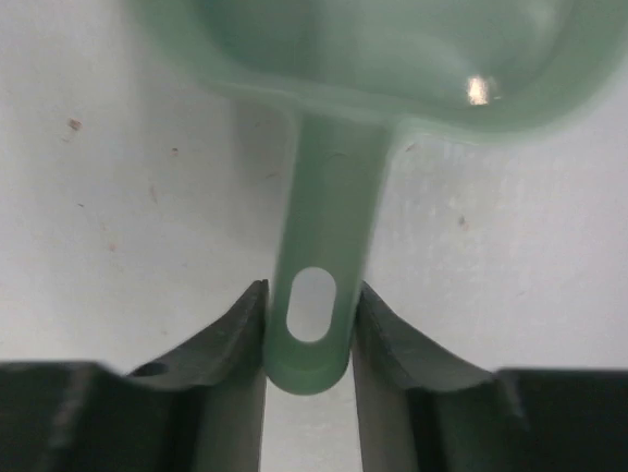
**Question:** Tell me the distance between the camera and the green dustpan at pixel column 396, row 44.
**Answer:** 13.7cm

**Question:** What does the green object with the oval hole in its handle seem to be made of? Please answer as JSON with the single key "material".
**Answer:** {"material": "plastic"}

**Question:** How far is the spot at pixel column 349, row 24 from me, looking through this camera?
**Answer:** 13.6cm

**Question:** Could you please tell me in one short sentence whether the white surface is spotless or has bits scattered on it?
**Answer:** The white surface has small specks scattered on it.

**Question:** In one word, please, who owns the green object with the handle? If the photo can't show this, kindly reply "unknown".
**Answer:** Unknown

